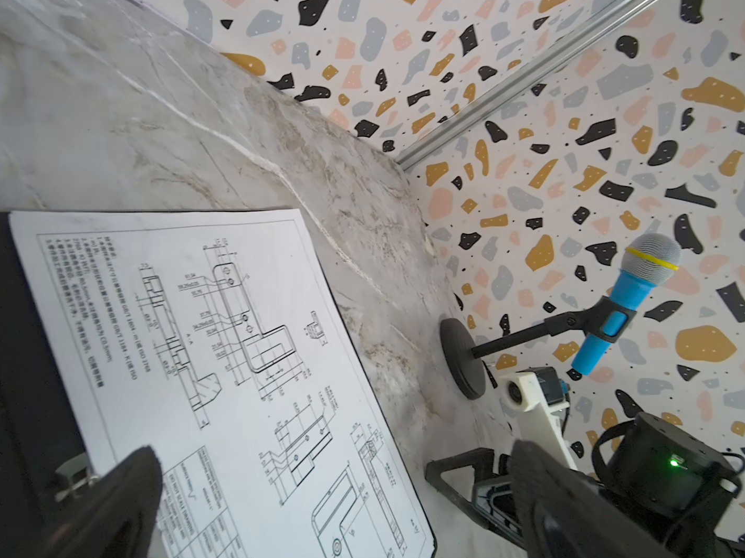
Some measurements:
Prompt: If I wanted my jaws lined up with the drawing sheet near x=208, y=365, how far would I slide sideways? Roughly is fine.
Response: Left by 71 millimetres.

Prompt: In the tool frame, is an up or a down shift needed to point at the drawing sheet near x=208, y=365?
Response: Down.

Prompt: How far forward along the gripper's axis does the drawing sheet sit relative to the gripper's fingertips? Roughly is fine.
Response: 96 millimetres.

